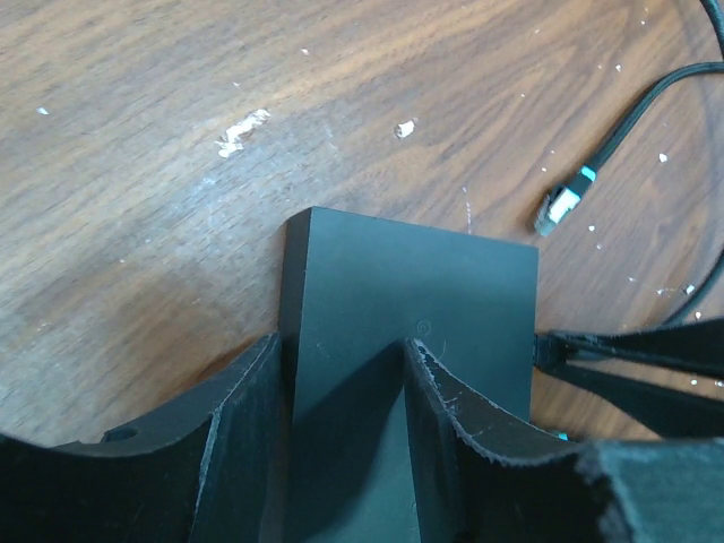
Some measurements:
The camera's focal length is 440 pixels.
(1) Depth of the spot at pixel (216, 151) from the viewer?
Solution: Around 0.149 metres.
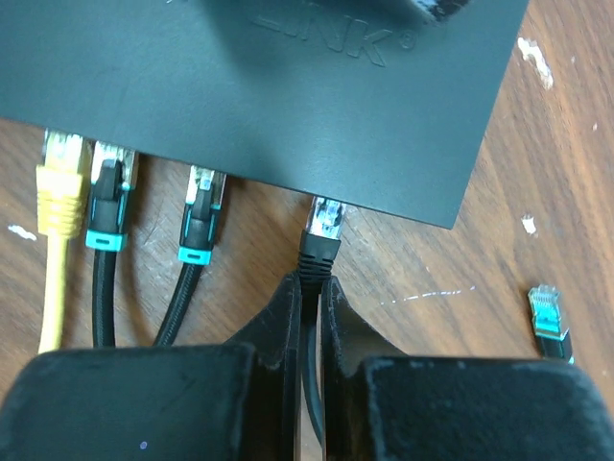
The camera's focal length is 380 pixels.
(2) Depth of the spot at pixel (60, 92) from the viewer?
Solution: Around 0.100 metres.
